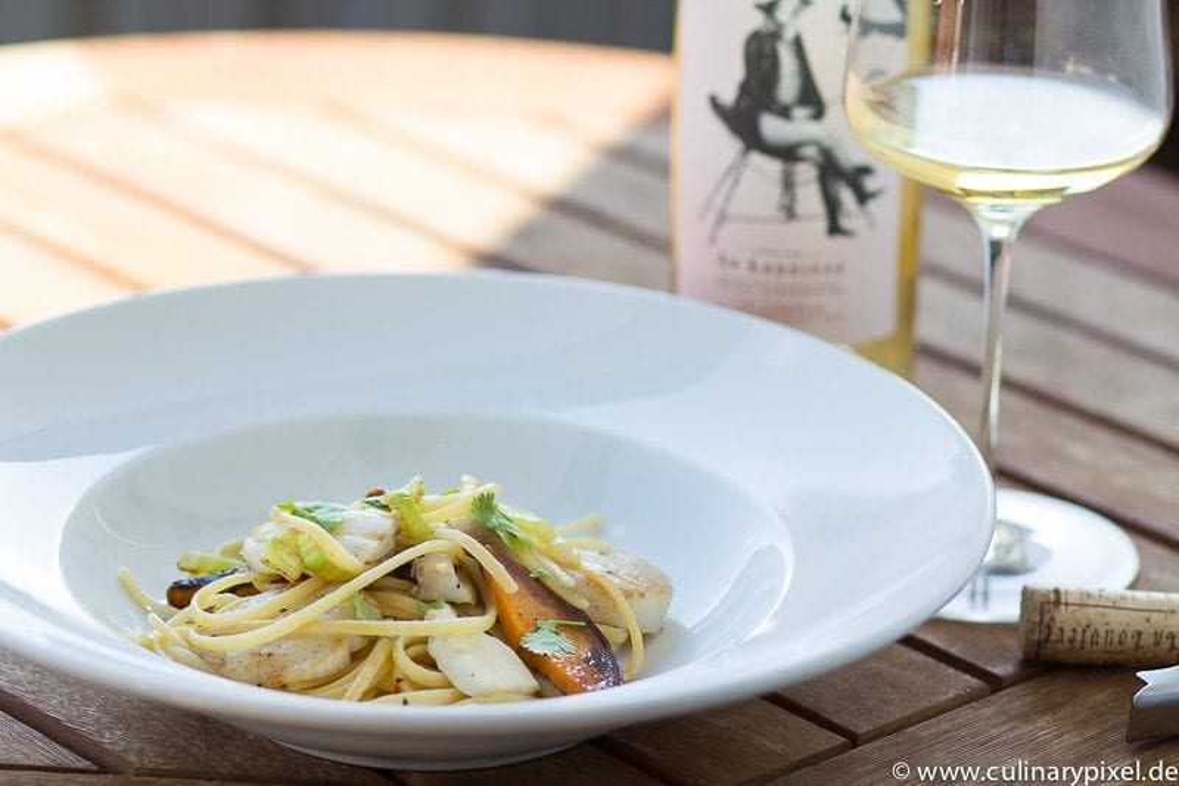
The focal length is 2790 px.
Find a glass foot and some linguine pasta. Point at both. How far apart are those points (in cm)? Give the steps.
Glass foot: at (1044, 556), depth ≈ 93.5 cm
Linguine pasta: at (410, 600), depth ≈ 83.0 cm
Difference in the image plane ≈ 20.6 cm
Depth difference = 93.5 - 83.0 = 10.5 cm
Distance = sqrt(difference in the image plane^2 + depth difference^2) = sqrt(20.6^2 + 10.5^2) = 23.1 cm
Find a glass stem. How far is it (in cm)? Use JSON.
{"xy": [992, 311], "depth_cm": 91.8}
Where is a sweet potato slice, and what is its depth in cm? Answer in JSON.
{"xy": [553, 606], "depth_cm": 81.8}
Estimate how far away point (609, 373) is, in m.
0.958
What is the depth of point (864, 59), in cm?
90.4
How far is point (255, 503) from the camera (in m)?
0.917
